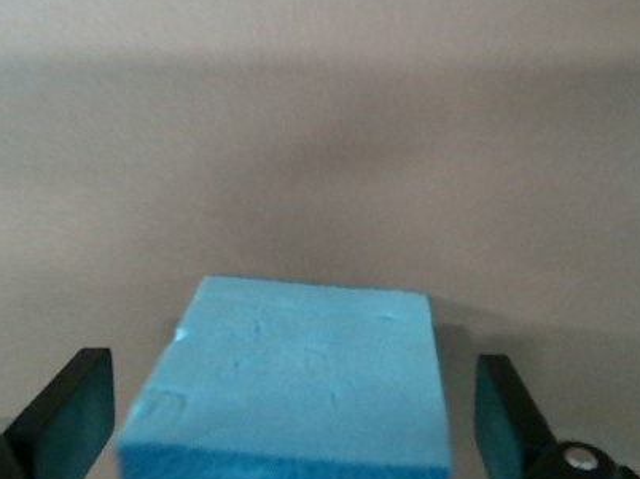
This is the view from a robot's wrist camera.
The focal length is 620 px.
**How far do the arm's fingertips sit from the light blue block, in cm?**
About 5.1 cm.

